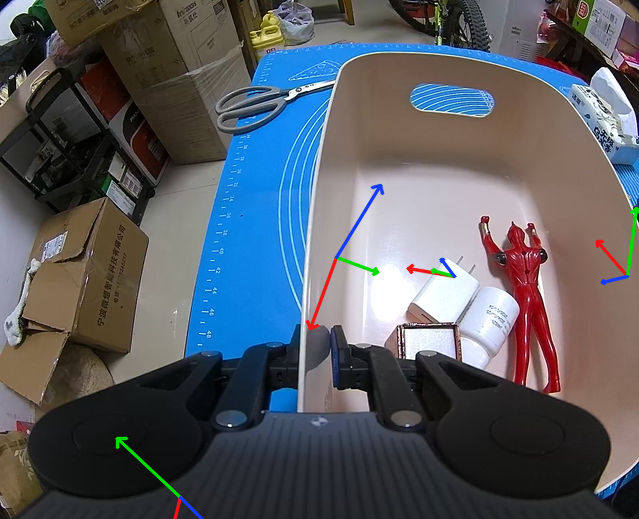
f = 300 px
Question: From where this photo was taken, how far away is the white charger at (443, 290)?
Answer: ~20.0 cm

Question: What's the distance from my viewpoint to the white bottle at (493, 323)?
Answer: ~16.9 cm

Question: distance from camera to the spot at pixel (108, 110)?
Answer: ~65.0 cm

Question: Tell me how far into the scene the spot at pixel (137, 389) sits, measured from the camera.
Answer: ~5.9 cm

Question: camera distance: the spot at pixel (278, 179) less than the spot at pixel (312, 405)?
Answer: no

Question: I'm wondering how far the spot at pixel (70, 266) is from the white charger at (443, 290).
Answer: ~82.3 cm

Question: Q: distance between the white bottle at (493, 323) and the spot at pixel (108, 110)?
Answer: ~102.8 cm

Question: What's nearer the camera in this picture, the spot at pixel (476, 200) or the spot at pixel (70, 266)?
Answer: the spot at pixel (476, 200)

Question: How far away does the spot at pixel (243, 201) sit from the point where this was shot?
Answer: ~28.7 cm

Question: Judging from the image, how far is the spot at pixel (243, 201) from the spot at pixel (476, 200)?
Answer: ~22.9 cm

